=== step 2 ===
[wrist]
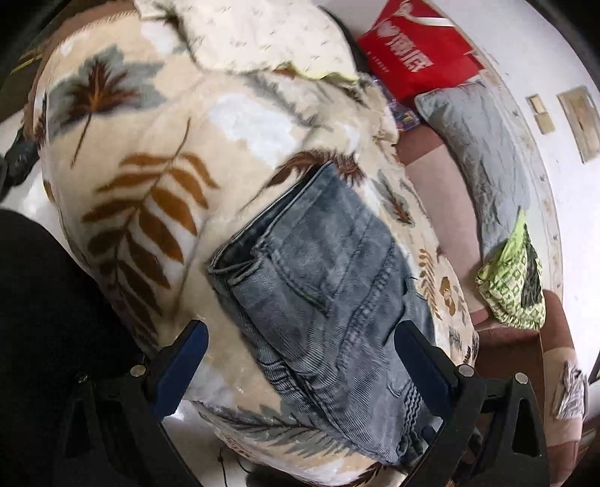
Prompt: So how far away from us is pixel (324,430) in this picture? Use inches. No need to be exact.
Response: 6 inches

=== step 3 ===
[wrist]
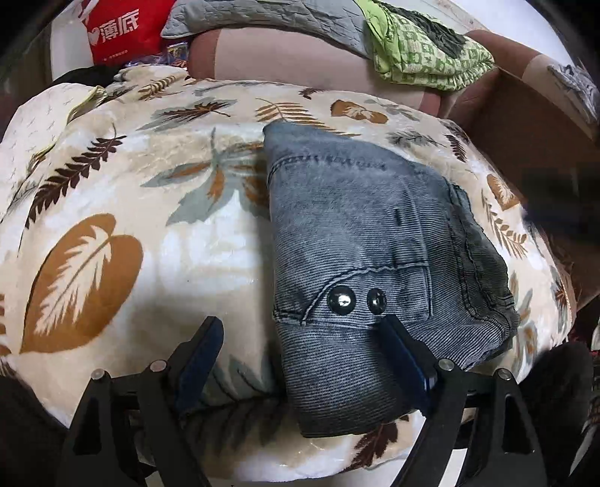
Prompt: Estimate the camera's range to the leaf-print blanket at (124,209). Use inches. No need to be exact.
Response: 6 inches

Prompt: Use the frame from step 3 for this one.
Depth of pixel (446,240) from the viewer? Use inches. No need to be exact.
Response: 6 inches

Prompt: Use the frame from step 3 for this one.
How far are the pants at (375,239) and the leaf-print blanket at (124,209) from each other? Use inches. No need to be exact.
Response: 8 inches

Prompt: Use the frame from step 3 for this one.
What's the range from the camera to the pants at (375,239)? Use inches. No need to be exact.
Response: 6 inches

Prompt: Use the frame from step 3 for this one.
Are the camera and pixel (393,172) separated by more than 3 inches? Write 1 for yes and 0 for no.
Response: 1

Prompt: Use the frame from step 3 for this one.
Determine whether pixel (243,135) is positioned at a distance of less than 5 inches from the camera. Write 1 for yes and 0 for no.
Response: 0

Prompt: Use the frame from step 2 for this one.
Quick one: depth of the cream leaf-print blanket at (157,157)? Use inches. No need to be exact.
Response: 5 inches

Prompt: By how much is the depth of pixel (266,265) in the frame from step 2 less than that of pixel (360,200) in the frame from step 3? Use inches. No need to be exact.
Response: 1 inch

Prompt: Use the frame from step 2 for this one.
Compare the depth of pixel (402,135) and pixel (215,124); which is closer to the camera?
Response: pixel (215,124)

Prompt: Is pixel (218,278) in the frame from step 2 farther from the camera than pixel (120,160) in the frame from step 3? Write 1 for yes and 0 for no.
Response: 0

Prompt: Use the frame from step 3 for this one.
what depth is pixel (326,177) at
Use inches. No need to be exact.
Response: 6 inches

